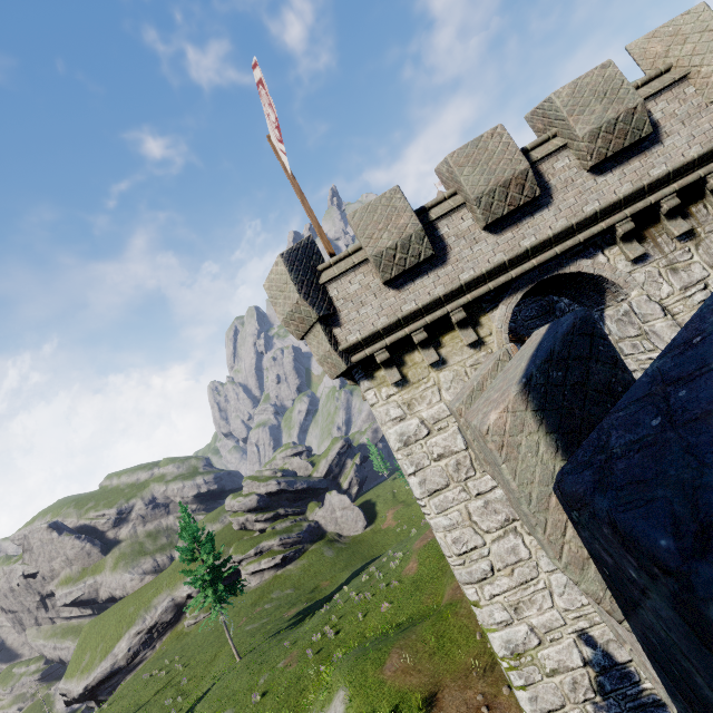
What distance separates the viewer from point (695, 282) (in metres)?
7.72

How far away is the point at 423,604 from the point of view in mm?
24031

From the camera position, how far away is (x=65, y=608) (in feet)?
235

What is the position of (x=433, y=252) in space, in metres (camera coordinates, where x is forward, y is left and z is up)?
(8.07, -1.75, 2.36)

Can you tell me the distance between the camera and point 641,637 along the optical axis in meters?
1.15

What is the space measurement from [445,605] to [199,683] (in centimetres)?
3148

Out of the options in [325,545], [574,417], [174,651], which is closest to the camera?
[574,417]

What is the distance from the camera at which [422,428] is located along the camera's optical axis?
852 centimetres

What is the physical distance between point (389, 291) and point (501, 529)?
6.00m

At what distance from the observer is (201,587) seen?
34.8 meters

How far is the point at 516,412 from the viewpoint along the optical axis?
2910 millimetres

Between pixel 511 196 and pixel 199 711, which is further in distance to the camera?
pixel 199 711

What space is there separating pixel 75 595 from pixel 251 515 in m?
37.0

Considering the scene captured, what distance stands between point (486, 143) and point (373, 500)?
7180 centimetres

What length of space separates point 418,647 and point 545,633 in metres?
13.1

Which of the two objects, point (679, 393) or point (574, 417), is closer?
point (679, 393)

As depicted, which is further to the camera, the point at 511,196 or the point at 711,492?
the point at 511,196

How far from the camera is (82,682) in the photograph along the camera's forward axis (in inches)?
1944

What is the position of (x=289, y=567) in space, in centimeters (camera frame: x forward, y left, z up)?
(5612, 1061, -3324)

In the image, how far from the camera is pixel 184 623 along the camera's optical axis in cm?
5341

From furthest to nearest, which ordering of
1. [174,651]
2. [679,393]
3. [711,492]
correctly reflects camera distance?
[174,651]
[679,393]
[711,492]

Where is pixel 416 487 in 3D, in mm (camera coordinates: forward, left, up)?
(8523, -1425, -3130)

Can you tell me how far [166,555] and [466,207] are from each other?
283ft
